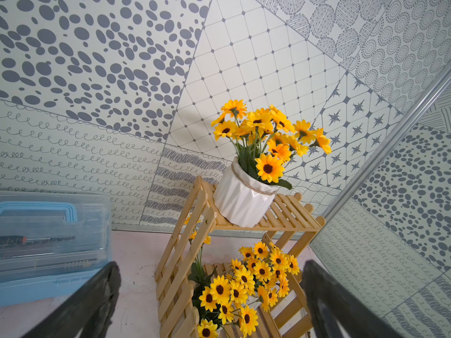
Suppose a robot must pull the toolbox at pixel column 27, row 243, not push it, so it lines up with the image centre. Which side of the toolbox at pixel column 27, row 243 should the gripper hold, left or right?
=> Right.
The toolbox at pixel column 27, row 243 sits toward which compass direction, east or west, if this photo was taken with the camera level and looking north?
=> West.
